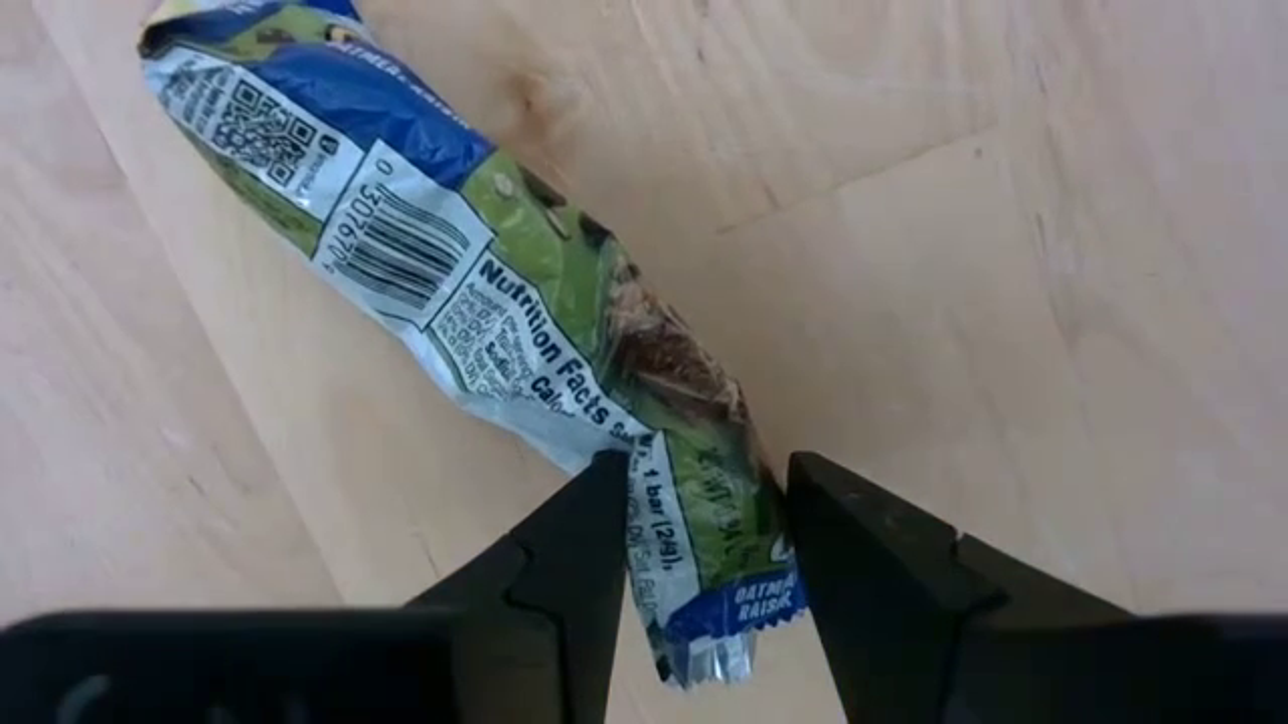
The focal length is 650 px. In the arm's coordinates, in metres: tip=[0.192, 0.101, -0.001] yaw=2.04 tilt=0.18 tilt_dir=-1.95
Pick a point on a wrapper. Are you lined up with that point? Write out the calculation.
Wrapper: at (435, 232)
Spot straight below the gripper: (711, 475)
Gap right in the picture ≈ -0.038 m
Gap up in the picture ≈ 0.040 m
Picture right, in the arm's axes = (cos(yaw), sin(yaw)) = (cos(2.04), sin(2.04)) = (-0.452, 0.892)
Picture up, in the arm's axes = (-sin(yaw), cos(yaw)) = (-0.892, -0.452)
Move = gap right × picture right + gap up × picture up = -0.038 × (-0.452, 0.892) + 0.040 × (-0.892, -0.452) = (-0.019, -0.052) m
Goal = tip + move = (0.192, 0.101) + (-0.019, -0.052) = (0.173, 0.049) m
Length of the move = √((-0.019)² + (-0.052)²) = 0.055 m
Lined up (within 0.02 m)? 0.055 ≥ 0.02, so no
